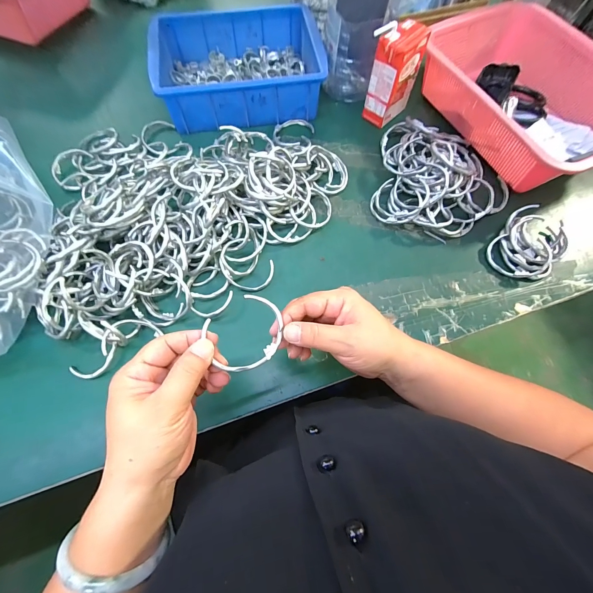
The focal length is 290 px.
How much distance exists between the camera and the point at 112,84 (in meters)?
0.496

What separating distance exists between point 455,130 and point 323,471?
510 millimetres

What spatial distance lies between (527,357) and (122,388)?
4.283 ft

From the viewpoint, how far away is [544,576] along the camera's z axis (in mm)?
124

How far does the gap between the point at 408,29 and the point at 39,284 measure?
1.772 feet

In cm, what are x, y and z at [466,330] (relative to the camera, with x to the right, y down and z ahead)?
(20.3, 4.0, 34.7)

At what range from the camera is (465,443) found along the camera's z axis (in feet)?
0.616

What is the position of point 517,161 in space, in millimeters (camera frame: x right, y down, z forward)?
(294, -180, 386)

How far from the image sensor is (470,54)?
18.79 inches

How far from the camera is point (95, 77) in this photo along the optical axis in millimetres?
502

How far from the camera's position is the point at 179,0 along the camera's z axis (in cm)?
57.1

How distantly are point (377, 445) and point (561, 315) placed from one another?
4.192ft

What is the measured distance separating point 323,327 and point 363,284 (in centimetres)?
14.9

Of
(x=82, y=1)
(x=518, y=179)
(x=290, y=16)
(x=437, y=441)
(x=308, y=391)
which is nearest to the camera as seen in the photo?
(x=437, y=441)

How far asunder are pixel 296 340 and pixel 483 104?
0.404 m

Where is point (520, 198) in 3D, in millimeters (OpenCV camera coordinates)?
(318, -139, 412)

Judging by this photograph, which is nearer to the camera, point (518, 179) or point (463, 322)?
point (463, 322)

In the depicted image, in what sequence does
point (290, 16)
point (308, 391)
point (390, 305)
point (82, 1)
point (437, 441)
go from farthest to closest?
point (82, 1) → point (290, 16) → point (390, 305) → point (308, 391) → point (437, 441)

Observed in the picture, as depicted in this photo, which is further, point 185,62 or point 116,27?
point 116,27

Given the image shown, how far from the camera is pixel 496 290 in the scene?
366mm

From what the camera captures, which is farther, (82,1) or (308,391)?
(82,1)

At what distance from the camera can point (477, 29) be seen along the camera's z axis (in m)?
0.447

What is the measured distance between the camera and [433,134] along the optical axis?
0.412 meters
